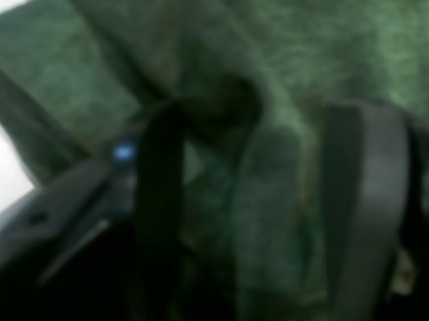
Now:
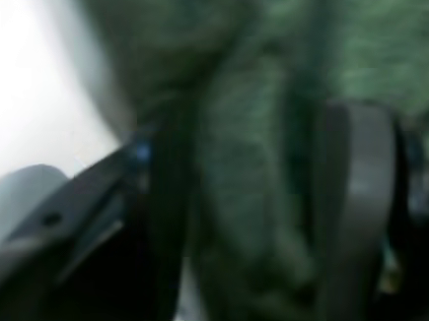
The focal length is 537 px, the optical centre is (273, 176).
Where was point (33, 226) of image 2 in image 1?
on the gripper
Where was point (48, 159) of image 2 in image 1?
out of view
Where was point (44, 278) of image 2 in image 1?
on the gripper
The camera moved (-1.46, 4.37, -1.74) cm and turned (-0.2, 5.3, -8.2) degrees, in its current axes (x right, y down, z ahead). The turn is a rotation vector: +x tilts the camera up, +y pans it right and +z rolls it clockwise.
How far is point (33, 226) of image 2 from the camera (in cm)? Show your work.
In image 1: it moves with the camera, so can't triangulate
Estimated depth ≈ 8.2 cm
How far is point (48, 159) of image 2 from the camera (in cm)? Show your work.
In image 1: out of view, so can't triangulate
Estimated depth ≈ 14.4 cm
